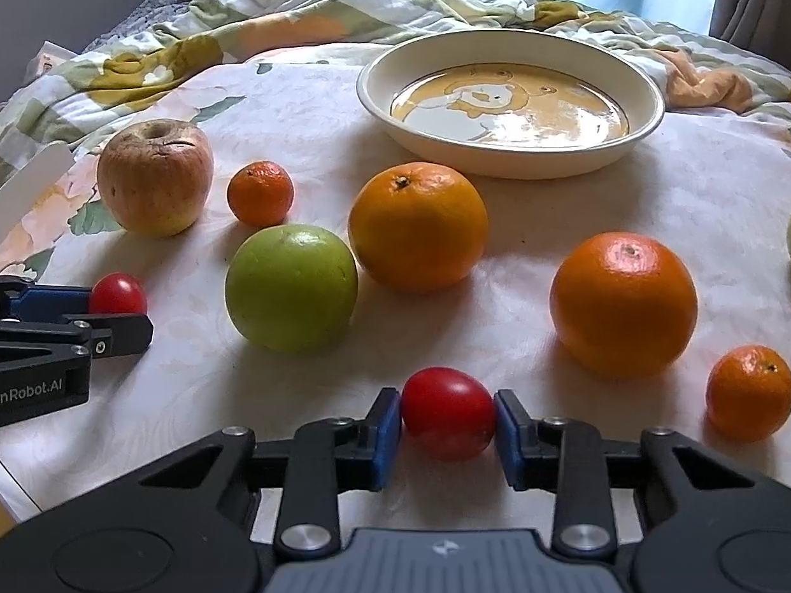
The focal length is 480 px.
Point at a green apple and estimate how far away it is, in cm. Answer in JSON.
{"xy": [293, 279], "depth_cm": 16.0}
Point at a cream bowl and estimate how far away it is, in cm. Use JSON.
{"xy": [428, 55], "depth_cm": 33.6}
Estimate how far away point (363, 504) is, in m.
0.144
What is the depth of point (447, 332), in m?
0.191
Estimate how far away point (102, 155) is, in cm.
20.0
